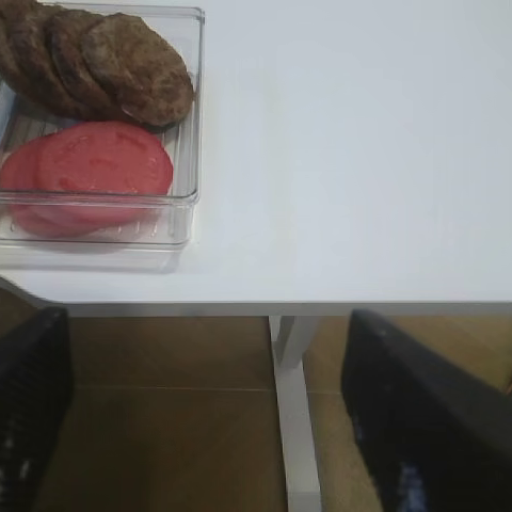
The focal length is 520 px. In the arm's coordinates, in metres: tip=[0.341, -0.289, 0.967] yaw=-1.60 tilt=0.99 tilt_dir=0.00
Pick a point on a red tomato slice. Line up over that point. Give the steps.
Red tomato slice: at (112, 157)
Spot straight below the gripper: (223, 479)
Gap right in the picture ≈ -0.066 m
Gap up in the picture ≈ 0.184 m
Picture right, in the arm's axes = (cos(yaw), sin(yaw)) = (cos(-1.60), sin(-1.60)) = (-0.029, -1.000)
Picture up, in the arm's axes = (-sin(yaw), cos(yaw)) = (1.000, -0.029)
Move = gap right × picture right + gap up × picture up = -0.066 × (-0.029, -1.000) + 0.184 × (1.000, -0.029) = (0.186, 0.061) m
New position = tip + move = (0.341, -0.289) + (0.186, 0.061) = (0.527, -0.228) m
Distance to move = √(0.186² + 0.061²) = 0.196 m
Already lined up (within 0.02 m)? 0.196 ≥ 0.02, so no
